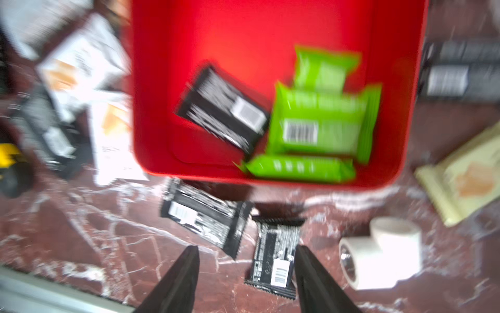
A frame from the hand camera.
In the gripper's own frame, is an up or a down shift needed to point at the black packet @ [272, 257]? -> down
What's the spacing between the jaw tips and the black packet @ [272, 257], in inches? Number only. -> 3.7
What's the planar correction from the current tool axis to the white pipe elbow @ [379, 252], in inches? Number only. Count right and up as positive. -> [4.5, -1.9]
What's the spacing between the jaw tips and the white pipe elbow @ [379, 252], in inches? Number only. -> 5.1
